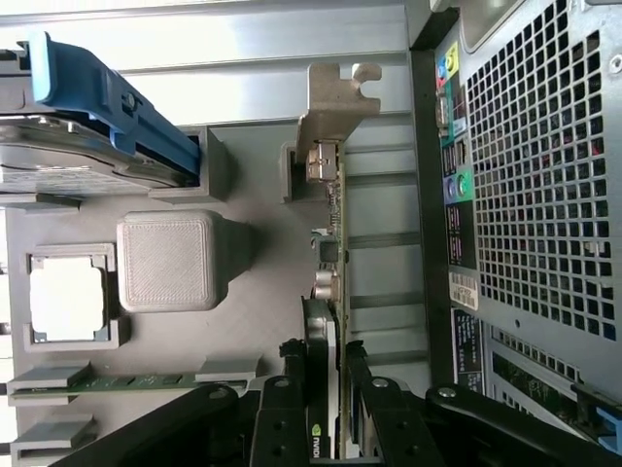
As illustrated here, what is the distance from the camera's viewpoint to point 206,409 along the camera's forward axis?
0.09 metres

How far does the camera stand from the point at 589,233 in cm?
12.1

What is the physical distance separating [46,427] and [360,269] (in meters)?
0.22

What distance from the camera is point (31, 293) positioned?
9.08 inches

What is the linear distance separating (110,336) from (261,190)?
13.2 centimetres

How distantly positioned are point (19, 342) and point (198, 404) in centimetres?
22.2

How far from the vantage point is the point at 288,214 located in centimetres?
25.0

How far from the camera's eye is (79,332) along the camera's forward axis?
0.763 feet

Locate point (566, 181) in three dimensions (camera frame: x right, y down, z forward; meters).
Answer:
(0.088, -0.019, 0.130)

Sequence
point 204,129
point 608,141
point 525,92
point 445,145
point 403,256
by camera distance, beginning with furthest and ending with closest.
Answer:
point 403,256, point 445,145, point 204,129, point 525,92, point 608,141

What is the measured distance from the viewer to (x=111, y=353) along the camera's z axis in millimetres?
247

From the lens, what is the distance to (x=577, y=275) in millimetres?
127

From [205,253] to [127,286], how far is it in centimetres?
2.4

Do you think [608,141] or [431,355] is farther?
[431,355]

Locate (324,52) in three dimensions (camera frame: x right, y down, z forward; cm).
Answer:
(0.9, -12.3, 25.1)

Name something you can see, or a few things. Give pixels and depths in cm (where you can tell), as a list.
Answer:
- open computer case (525, 195): 15.5 cm
- thin black gpu card (330, 282)
- grey plastic holder (229, 370): 23.1 cm

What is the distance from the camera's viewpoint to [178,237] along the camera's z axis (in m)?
0.11

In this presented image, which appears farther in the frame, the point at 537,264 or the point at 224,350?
the point at 224,350
